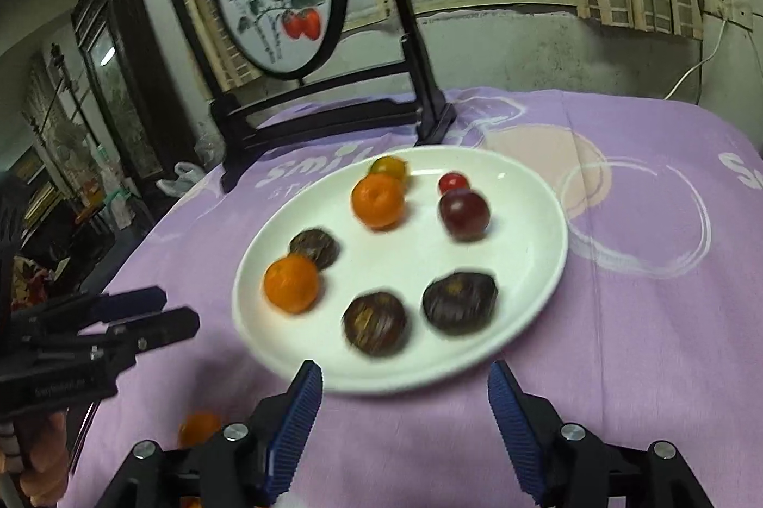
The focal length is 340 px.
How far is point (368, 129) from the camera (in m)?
0.409
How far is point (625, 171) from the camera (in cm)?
25.1
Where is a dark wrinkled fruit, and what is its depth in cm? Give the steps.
Pixel: (457, 301)
Edges: (422, 299), (493, 306)
Apparent size = sqrt((493 - 422)**2 + (306 - 299)**2) = 71 px
Actual size ~ 4.1 cm
Distance from the camera = focal length * actual size / apparent size = 340 * 4.1 / 71 = 19.6 cm
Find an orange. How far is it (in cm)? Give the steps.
Pixel: (290, 284)
Edges: (279, 308), (305, 257)
Apparent size = sqrt((305 - 279)**2 + (308 - 257)**2) = 57 px
Actual size ~ 4.1 cm
Distance from the camera = focal length * actual size / apparent size = 340 * 4.1 / 57 = 24.5 cm
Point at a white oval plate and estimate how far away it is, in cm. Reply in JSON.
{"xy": [523, 248], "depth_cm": 22.7}
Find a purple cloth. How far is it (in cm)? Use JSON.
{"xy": [689, 324], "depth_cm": 15.2}
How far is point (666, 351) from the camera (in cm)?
14.9
